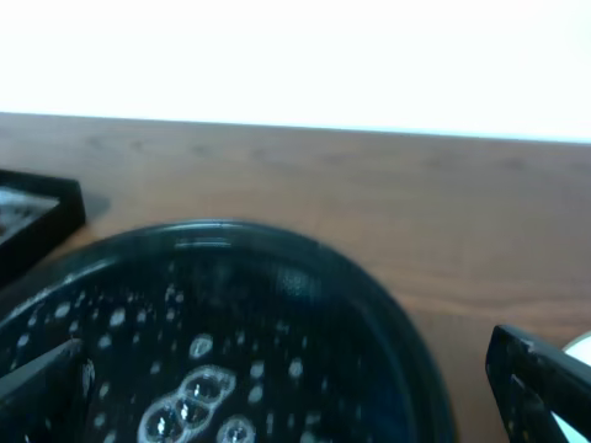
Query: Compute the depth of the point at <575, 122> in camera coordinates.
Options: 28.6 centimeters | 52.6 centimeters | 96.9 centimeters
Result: 52.6 centimeters
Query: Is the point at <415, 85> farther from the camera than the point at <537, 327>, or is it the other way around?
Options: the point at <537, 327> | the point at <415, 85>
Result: the point at <415, 85>
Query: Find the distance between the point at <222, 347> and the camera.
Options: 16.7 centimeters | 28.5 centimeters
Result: 28.5 centimeters
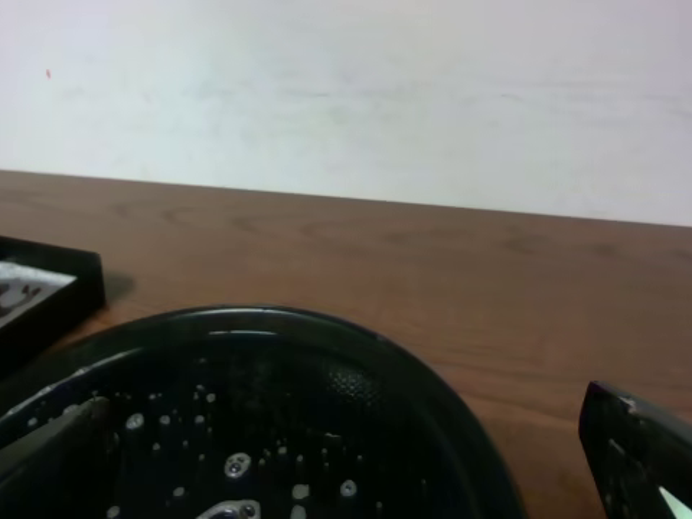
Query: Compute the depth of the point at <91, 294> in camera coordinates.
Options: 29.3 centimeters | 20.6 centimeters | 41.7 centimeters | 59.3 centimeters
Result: 41.7 centimeters
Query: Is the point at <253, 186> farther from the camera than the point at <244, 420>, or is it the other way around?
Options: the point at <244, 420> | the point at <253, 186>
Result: the point at <253, 186>
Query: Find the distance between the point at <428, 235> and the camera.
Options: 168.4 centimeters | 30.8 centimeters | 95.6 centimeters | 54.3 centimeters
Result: 54.3 centimeters
